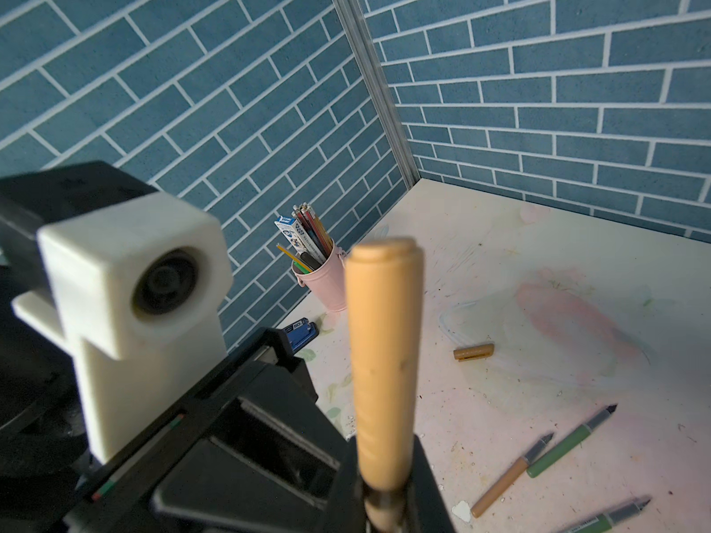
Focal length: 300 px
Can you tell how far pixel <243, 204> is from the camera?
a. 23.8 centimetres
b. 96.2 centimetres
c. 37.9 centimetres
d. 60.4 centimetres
d.
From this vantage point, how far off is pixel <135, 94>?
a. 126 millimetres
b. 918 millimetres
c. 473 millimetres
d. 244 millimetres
c.
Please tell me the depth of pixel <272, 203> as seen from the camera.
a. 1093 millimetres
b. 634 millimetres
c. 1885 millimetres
b.
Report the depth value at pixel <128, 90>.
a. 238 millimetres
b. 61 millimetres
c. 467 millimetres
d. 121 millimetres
c.
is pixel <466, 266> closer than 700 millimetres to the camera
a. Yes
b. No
a.
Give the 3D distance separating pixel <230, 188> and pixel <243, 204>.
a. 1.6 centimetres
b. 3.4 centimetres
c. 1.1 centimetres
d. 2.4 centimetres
b.
